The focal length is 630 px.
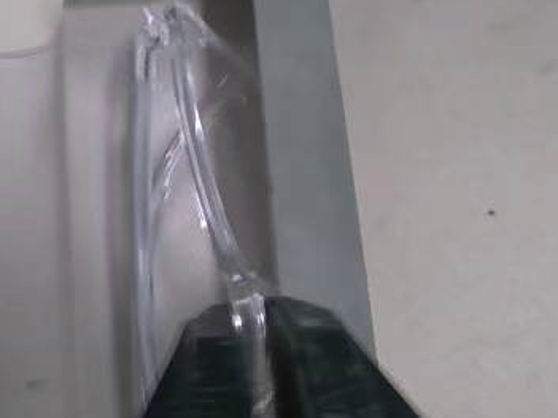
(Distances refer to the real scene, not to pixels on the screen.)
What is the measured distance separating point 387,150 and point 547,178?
0.109 ft

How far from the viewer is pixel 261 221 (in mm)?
110

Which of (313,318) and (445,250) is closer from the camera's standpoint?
(313,318)

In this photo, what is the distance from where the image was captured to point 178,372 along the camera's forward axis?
0.073m

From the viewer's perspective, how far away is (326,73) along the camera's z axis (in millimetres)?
116

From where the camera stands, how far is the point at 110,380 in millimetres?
106

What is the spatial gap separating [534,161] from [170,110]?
3.05 inches

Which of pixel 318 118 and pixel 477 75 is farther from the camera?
pixel 477 75

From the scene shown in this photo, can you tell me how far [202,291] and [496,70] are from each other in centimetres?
8.3

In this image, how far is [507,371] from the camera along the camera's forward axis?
13.3 cm

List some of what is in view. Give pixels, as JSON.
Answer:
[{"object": "glasses", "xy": [185, 169]}]

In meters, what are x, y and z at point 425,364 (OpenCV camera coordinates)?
(0.030, 0.033, 0.134)

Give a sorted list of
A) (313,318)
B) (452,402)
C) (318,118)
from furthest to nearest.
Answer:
1. (452,402)
2. (318,118)
3. (313,318)

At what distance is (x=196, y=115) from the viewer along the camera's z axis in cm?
11.9

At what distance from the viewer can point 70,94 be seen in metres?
0.124

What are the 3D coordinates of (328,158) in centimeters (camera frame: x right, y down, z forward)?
(0.8, -0.9, 11.1)

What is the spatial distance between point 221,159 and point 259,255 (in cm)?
2.0

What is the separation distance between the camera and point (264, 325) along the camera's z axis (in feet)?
0.315
